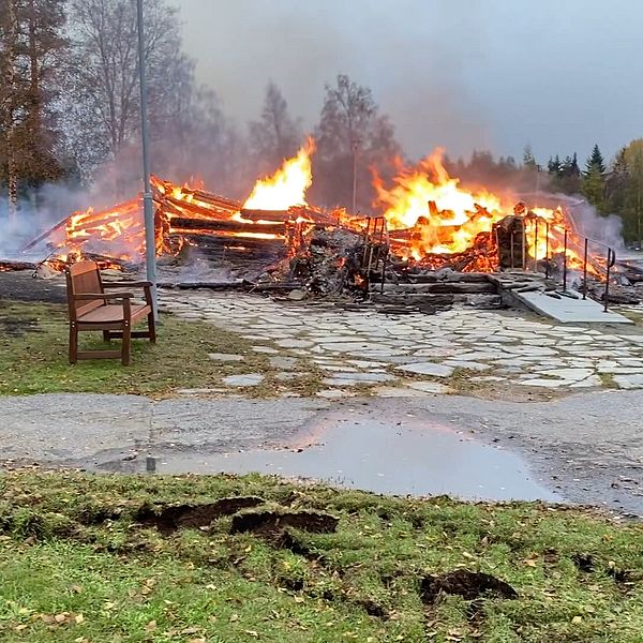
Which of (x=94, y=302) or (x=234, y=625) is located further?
(x=94, y=302)

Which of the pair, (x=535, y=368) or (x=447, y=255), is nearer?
(x=535, y=368)

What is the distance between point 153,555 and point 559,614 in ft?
5.00

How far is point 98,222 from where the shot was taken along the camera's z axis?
21.2m

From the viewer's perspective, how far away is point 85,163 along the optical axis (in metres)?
32.3

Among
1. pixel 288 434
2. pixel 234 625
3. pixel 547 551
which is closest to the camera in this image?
pixel 234 625

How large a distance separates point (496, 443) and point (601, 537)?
162cm

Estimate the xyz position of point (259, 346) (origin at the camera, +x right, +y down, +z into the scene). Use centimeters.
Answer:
(-71, 29, 823)

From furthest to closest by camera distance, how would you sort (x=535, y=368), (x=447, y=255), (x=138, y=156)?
(x=138, y=156), (x=447, y=255), (x=535, y=368)

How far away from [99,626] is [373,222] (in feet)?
52.2

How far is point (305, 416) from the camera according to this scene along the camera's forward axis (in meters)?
5.19

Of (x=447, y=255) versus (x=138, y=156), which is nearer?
(x=447, y=255)

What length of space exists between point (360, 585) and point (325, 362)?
4.76 metres

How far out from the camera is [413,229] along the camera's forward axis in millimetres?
19328

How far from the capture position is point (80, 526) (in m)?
3.05

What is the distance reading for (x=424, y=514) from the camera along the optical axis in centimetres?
328

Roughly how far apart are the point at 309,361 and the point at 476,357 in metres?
1.86

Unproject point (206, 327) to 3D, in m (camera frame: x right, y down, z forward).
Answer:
(-1.55, 0.08, 9.55)

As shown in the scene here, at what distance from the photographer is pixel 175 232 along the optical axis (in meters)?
19.4

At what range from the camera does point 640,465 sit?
13.8 feet

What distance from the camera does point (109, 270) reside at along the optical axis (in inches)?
720

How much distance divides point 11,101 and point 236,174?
29.8ft

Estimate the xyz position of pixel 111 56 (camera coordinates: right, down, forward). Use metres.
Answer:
(-9.02, -11.42, 30.62)
